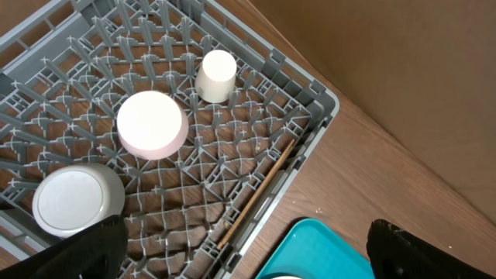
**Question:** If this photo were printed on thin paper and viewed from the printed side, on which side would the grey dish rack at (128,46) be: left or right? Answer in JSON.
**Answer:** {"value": "left"}

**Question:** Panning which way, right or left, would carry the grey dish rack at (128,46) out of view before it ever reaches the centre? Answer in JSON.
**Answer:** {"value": "right"}

